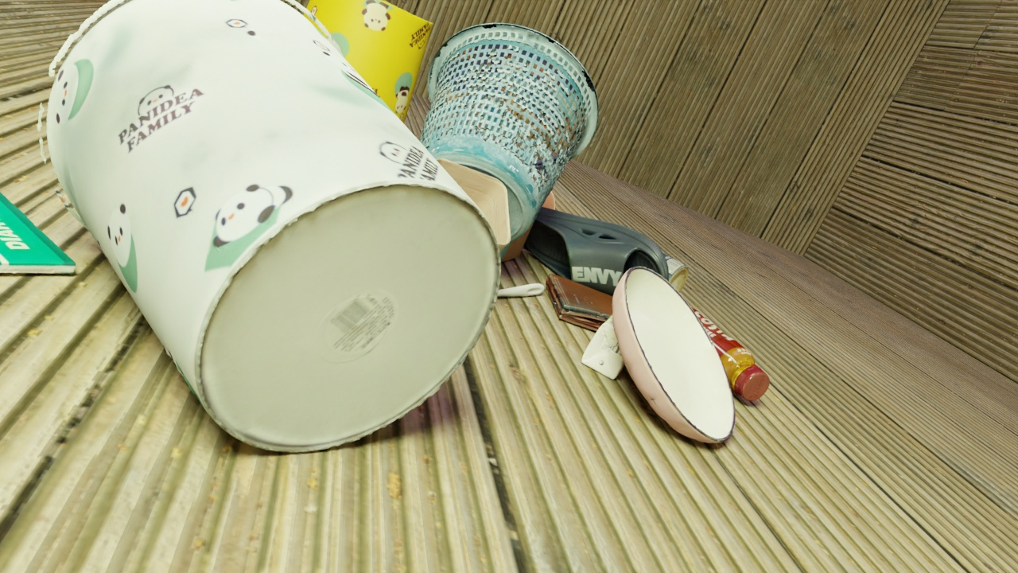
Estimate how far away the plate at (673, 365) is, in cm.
73.8
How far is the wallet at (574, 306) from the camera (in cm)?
94.1
